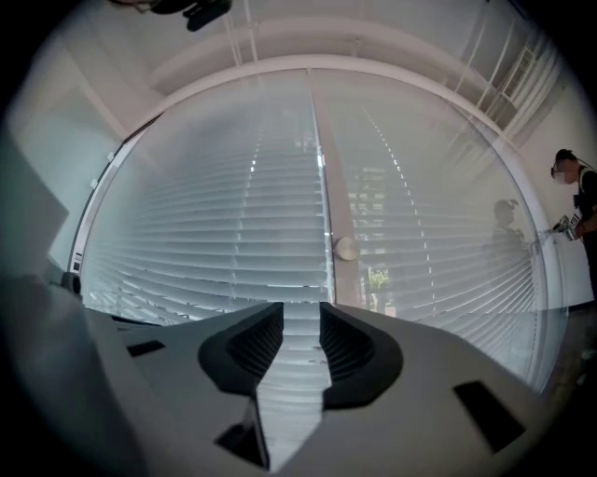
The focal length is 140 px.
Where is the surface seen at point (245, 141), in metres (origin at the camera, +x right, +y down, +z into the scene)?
(-0.144, -0.257, 0.323)

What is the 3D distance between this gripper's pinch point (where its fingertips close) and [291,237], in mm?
126

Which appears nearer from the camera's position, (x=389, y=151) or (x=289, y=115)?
(x=389, y=151)

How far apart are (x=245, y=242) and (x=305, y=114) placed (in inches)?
16.58

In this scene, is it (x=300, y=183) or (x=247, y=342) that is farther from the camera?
(x=300, y=183)

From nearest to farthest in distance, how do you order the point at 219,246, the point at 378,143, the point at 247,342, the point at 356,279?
the point at 247,342 → the point at 356,279 → the point at 219,246 → the point at 378,143

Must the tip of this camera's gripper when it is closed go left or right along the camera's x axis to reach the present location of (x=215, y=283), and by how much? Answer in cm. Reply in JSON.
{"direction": "left", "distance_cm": 12.8}

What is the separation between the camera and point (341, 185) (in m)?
0.238

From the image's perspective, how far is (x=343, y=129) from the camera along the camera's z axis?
0.310 meters

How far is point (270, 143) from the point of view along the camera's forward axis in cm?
30.7

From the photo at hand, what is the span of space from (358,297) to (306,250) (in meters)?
0.100

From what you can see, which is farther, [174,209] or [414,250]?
[174,209]

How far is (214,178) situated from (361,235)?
1.087ft

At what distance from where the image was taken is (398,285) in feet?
0.585

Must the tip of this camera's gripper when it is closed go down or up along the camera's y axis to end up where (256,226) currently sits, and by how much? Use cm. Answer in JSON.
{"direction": "up", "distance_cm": 6.9}

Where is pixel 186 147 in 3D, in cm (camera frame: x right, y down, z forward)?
(-39.1, -30.7, 36.0)

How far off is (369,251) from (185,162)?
527 millimetres

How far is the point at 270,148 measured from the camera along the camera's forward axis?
0.301m

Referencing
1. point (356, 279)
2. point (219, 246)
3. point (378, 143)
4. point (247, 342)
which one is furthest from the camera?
point (378, 143)

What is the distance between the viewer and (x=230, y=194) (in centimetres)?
26.2

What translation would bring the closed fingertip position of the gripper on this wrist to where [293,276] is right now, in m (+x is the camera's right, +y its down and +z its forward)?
(-0.002, 0.005, 0.093)

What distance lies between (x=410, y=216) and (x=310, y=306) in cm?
23.5

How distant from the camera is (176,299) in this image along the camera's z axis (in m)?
0.193

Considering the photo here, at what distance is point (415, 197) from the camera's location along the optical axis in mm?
231

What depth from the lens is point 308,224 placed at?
0.738 ft

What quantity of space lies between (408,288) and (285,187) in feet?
0.877

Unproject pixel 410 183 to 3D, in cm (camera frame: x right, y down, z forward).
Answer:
(23.5, -11.1, 24.2)
